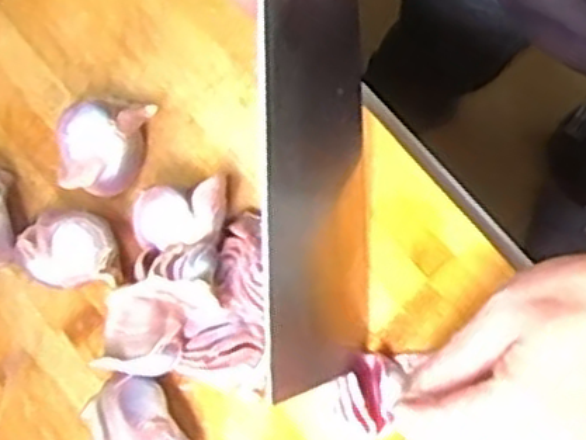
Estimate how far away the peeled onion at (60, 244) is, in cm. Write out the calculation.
Edge pixels: (15, 250), (118, 251)
Real span: about 5.3 cm
Span in pixels = sqrt((118 - 15)^2 + (251 - 250)^2) = 103 px
Focal length: about 910 px
Depth = focal length * real span / span in pixels = 910 * 5.3 / 103 = 46.8 cm
